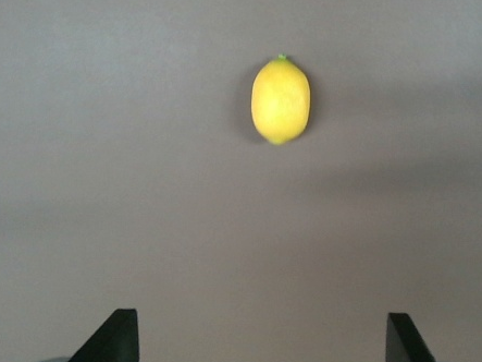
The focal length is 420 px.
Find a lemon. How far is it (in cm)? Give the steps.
Location: (280, 87)
Opposite edges: (280, 55), (280, 143)
Apparent span = 143 - 55 = 88 px
Actual span ~ 9.4 cm
Depth = focal length * actual span / apparent span = 420 * 9.4 / 88 = 44.9 cm
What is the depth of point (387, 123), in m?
0.495
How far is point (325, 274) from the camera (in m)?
0.534
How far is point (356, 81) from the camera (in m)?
0.483
